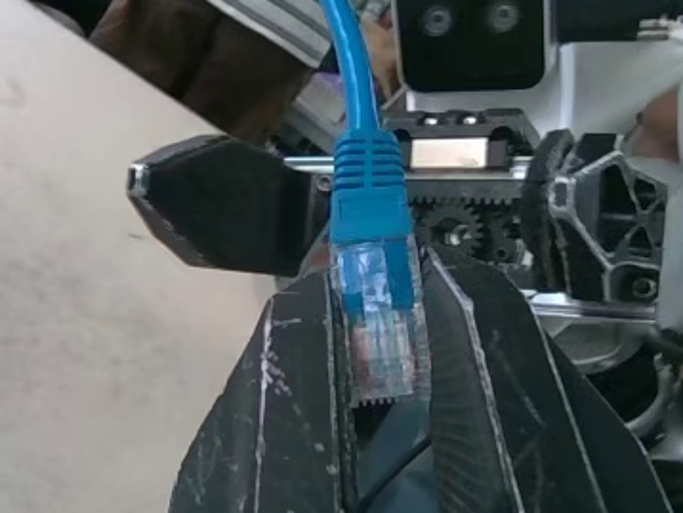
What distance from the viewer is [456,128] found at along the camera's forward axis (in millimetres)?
182

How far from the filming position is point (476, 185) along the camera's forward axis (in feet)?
0.55

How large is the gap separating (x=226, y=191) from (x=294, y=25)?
1005 millimetres

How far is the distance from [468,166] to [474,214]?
12mm

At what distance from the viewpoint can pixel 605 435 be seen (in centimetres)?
6.8

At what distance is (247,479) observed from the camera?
63mm

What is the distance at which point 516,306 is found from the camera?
8.3 centimetres

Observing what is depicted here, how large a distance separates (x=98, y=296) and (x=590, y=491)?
1.049ft

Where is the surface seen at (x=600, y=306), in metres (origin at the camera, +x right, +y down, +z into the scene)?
(0.052, 0.010, 0.155)

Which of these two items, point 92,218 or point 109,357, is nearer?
point 109,357

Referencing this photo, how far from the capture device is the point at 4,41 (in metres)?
0.54

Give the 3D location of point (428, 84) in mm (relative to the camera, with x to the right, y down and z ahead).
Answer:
(22, -44, 191)

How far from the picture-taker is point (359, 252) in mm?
100

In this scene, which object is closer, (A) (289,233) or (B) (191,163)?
(B) (191,163)

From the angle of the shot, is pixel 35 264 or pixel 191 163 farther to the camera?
pixel 35 264

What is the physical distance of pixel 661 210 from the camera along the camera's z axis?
16.6 cm

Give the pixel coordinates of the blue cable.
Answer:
(372,271)

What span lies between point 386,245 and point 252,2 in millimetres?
1061
